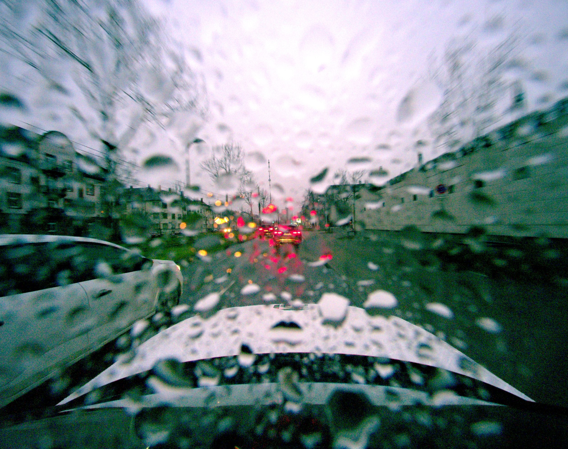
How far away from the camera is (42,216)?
31989 millimetres

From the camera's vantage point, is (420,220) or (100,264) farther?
(420,220)

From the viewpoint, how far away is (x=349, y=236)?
19.4 metres

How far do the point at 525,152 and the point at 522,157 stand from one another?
0.83ft

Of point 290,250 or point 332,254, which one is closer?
point 332,254

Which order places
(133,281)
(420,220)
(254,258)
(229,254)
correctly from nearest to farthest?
1. (133,281)
2. (254,258)
3. (229,254)
4. (420,220)

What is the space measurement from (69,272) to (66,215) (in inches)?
1892

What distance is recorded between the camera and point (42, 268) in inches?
76.2

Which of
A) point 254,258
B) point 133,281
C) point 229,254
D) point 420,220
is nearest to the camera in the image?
point 133,281

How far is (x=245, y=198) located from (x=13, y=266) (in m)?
31.5

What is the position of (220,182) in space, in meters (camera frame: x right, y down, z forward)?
(-6.12, -3.66, 19.22)

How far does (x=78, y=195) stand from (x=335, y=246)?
4735 cm

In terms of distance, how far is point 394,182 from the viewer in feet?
85.1

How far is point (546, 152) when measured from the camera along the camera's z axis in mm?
10110

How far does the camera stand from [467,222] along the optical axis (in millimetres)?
14930

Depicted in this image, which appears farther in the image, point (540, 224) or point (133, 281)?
point (540, 224)

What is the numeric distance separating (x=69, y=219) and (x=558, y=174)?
55.8m

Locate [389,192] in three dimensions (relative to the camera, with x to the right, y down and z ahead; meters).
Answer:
(12.60, -3.74, 26.41)

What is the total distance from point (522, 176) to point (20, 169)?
2113 inches

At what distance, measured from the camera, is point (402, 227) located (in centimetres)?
2352

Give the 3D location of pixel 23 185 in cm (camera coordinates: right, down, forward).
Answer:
(-3752, -528, 3013)

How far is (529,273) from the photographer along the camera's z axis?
4912 mm

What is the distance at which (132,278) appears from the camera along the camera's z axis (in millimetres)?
2803
